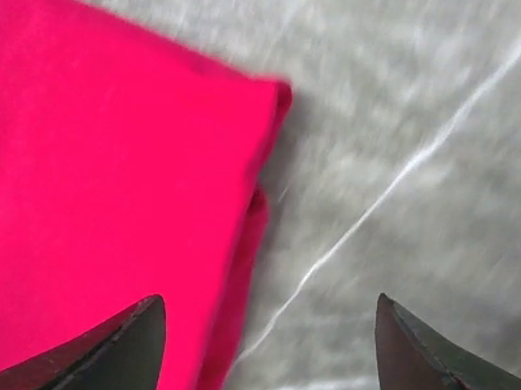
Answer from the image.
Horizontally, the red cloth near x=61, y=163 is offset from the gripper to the left.
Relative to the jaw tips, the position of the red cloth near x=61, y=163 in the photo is higher.
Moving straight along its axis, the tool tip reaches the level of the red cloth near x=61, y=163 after 8.0 centimetres.
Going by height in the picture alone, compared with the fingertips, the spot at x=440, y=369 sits lower.
